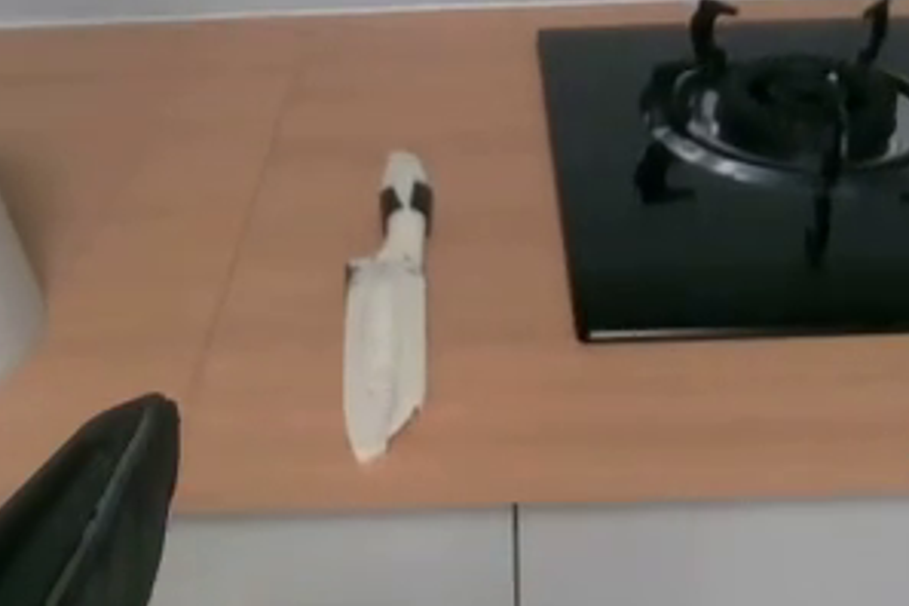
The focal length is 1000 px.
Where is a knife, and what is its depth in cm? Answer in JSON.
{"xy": [387, 344], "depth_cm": 47.7}
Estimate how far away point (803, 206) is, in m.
0.577
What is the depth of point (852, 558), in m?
0.473
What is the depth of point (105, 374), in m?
0.487
